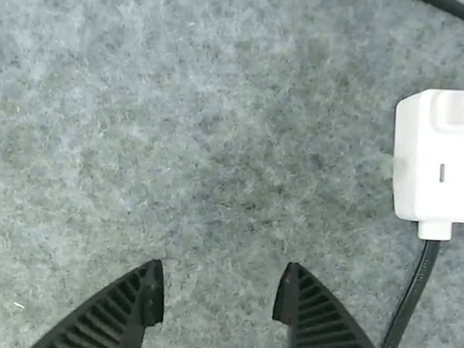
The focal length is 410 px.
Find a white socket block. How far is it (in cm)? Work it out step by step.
Position in the image: (439, 154)
Opposite edges: (435, 89), (435, 239)
Span in the image = 239 - 89 = 150 px
True span ≈ 5.7 cm
Distance from the camera = focal length × true span / span in the image = 410 × 5.7 / 150 = 15.6 cm
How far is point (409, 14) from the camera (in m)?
0.17
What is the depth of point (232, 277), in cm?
16.8
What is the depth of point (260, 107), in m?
0.17
